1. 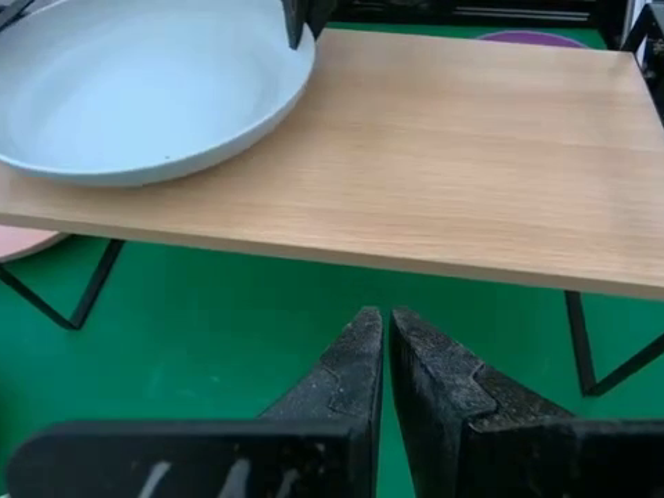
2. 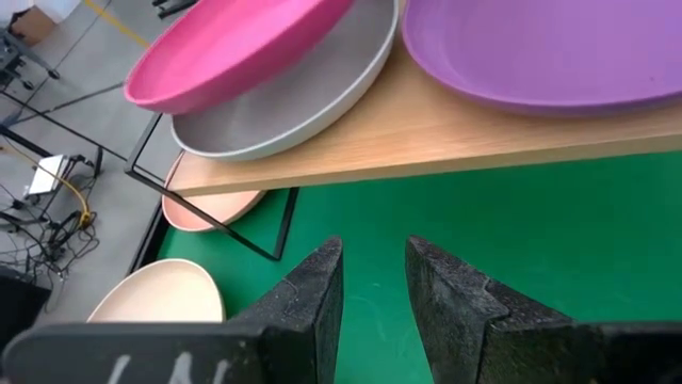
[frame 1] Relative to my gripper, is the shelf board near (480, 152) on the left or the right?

The answer is right.

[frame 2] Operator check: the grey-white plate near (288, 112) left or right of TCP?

left

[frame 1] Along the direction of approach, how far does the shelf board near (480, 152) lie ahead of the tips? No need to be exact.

Around 6 inches forward.

